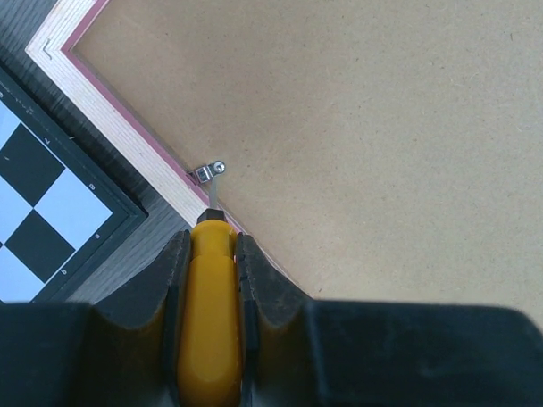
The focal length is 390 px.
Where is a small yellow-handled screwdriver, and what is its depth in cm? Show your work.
Pixel: (211, 297)
Edge pixels: (185, 292), (237, 293)
Span in the image = sqrt((237 - 185)^2 + (293 - 292)^2) = 52 px
True span ≈ 1.2 cm
Depth = focal length * true span / span in the image = 390 * 1.2 / 52 = 9.0 cm
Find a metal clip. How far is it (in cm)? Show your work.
Pixel: (203, 174)
Edge pixels: (193, 179), (224, 164)
Span in the image = sqrt((224 - 193)^2 + (179 - 164)^2) = 34 px
True span ≈ 1.9 cm
Depth = focal length * true span / span in the image = 390 * 1.9 / 34 = 21.8 cm
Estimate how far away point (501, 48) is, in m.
0.164
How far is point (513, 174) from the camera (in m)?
0.176
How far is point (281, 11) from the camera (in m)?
0.179
